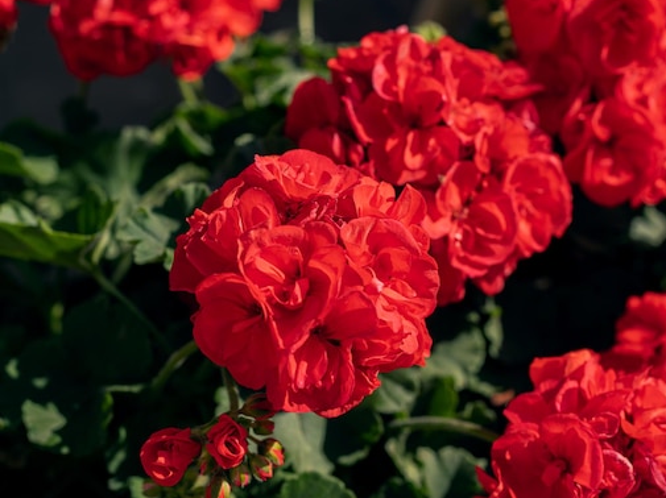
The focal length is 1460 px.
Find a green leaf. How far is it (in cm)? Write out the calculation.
Pixel: (106, 343)
Edges: (70, 310), (144, 376)
Size in the image = √((144 - 70)² + (376 - 310)²) = 99 px
Physical size ≈ 4.2 cm
Depth = focal length · physical size / size in the image = 1460 · 4.2 / 99 = 61.9 cm
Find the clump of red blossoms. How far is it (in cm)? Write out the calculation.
Pixel: (443, 146)
Edges: (338, 52), (549, 241)
Size in the image = √((549 - 338)² + (241 - 52)²) = 283 px
Physical size ≈ 11.2 cm
Depth = focal length · physical size / size in the image = 1460 · 11.2 / 283 = 57.8 cm
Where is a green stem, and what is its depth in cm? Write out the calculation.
Pixel: (445, 426)
Edges: (391, 422), (497, 434)
Size in the image = √((497 - 391)² + (434 - 422)²) = 107 px
Physical size ≈ 4.4 cm
Depth = focal length · physical size / size in the image = 1460 · 4.4 / 107 = 60.0 cm
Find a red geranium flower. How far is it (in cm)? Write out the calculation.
Pixel: (307, 281)
Edges: (202, 207), (423, 360)
Size in the image = √((423 - 202)² + (360 - 207)²) = 269 px
Physical size ≈ 8.8 cm
Depth = focal length · physical size / size in the image = 1460 · 8.8 / 269 = 47.8 cm
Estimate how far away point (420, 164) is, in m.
0.563
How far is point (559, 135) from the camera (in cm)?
63.4
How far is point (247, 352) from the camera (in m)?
0.480
